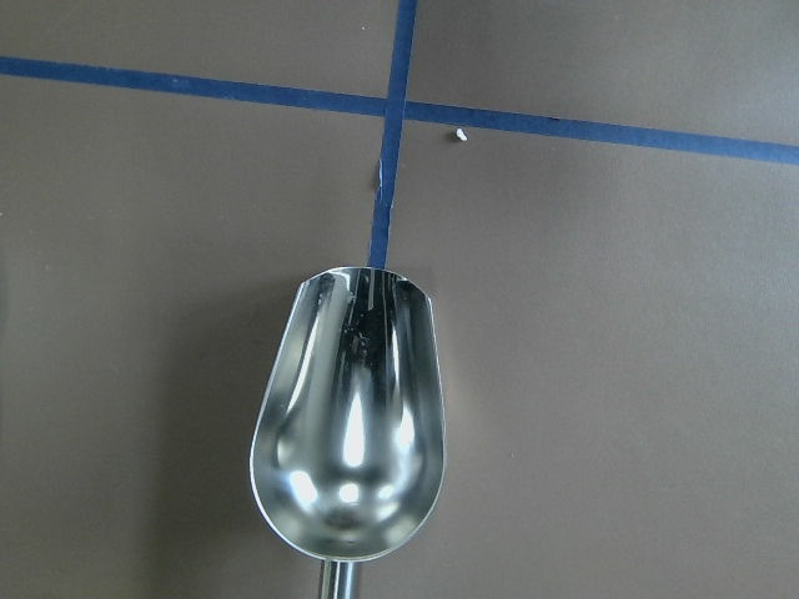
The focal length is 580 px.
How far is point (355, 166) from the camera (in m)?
0.322
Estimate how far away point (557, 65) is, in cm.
31.9
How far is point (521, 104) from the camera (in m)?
0.320
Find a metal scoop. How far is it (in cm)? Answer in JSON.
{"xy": [347, 454], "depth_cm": 29.7}
